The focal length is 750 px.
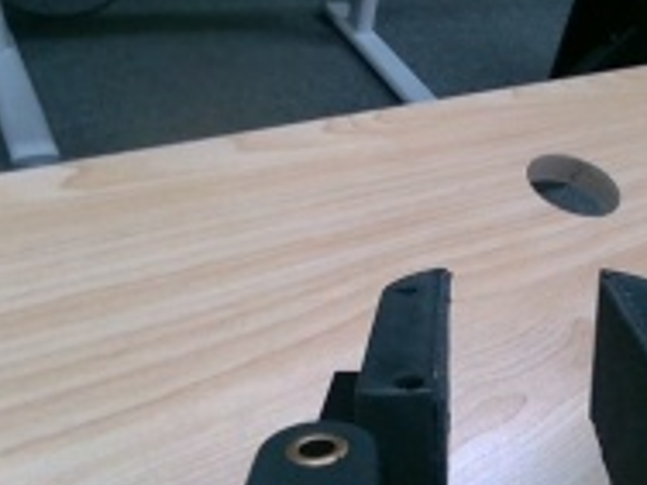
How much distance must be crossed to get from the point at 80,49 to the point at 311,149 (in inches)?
51.83

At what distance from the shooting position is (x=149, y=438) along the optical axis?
9.39 inches

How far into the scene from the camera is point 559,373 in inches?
10.81

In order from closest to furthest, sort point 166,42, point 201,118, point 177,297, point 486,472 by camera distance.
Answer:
1. point 486,472
2. point 177,297
3. point 201,118
4. point 166,42

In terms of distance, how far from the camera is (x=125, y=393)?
0.250 m

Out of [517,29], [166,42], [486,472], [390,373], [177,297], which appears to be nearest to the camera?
[390,373]

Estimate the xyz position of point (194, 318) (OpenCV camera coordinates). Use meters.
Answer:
(-0.044, 0.027, 0.276)

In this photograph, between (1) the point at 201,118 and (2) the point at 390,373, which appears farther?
(1) the point at 201,118

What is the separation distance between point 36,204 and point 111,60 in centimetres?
130.9

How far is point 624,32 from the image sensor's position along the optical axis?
1.313 m

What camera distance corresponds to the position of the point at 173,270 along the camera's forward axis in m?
0.292

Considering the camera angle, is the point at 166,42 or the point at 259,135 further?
the point at 166,42

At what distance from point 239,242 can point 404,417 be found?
238 mm

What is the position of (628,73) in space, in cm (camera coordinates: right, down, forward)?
(19.8, -11.1, 46.8)

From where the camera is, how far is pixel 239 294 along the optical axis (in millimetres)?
287

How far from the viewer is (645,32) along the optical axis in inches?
50.37

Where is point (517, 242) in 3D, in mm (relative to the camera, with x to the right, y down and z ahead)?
(88, 0, 329)

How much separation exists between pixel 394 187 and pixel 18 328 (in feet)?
0.540

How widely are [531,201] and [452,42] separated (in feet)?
5.185

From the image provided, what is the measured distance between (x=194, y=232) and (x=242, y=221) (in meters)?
0.020

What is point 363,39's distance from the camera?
66.37 inches

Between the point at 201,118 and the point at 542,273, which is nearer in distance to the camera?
the point at 542,273

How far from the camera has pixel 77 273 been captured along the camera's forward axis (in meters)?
0.285
